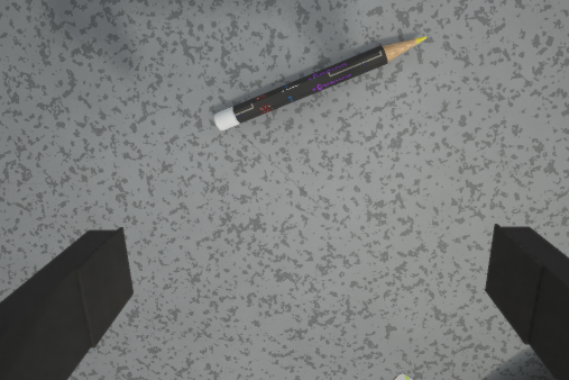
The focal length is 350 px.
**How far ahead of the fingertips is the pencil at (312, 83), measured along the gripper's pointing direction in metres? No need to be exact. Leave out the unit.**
0.10

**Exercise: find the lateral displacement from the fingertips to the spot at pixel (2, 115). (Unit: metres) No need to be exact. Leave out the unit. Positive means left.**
0.17

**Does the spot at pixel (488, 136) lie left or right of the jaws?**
right

